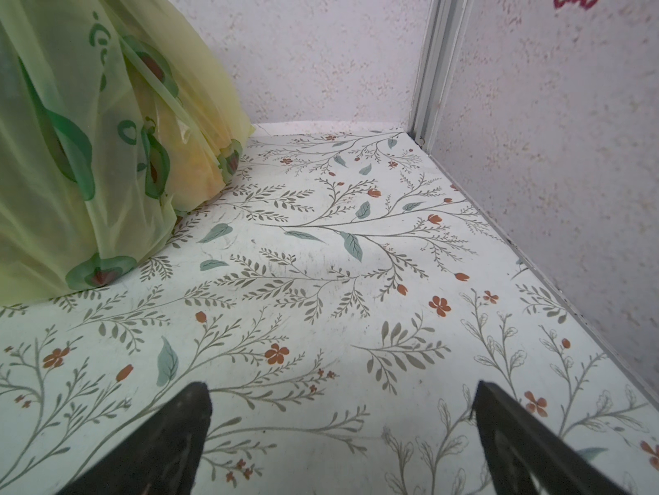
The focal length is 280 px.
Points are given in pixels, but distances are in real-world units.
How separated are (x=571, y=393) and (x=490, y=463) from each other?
137mm

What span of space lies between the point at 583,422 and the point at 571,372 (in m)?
0.03

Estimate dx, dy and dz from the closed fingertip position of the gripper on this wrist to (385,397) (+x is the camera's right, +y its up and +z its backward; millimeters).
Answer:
(29, -37, -75)

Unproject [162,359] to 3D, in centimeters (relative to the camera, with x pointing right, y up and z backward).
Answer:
(-10.7, -6.8, -18.6)

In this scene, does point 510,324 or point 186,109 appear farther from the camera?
point 186,109

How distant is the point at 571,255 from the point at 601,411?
157 millimetres

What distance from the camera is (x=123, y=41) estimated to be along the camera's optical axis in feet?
0.60

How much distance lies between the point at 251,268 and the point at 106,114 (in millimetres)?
133

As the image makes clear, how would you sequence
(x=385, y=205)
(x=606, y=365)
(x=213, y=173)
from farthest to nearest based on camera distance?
(x=385, y=205) → (x=213, y=173) → (x=606, y=365)

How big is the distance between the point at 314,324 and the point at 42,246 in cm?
17.5

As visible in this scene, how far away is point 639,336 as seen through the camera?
223 millimetres

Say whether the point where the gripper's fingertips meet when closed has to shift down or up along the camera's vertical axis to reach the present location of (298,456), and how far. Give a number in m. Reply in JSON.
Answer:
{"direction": "down", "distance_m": 0.055}

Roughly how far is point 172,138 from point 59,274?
116mm

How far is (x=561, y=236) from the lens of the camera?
0.28 meters

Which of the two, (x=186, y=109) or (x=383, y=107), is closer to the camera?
(x=186, y=109)

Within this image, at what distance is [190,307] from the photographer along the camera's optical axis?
21.4cm

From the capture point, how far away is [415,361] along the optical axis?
0.19 m

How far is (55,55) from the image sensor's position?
142 mm

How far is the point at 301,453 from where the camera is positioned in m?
0.15

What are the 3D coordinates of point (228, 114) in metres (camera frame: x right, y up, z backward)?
(-0.098, 0.121, -0.273)

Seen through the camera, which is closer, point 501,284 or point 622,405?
point 622,405

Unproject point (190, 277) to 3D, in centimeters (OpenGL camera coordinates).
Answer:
(-11.4, -2.3, -23.4)

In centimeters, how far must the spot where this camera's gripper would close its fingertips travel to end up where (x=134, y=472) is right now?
5.8

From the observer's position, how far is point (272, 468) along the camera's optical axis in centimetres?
14.7

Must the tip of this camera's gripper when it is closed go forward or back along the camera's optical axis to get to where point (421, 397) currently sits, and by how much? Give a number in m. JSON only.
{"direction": "forward", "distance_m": 0.075}

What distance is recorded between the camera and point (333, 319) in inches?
8.18

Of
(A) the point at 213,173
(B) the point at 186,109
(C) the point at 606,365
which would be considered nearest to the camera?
(C) the point at 606,365
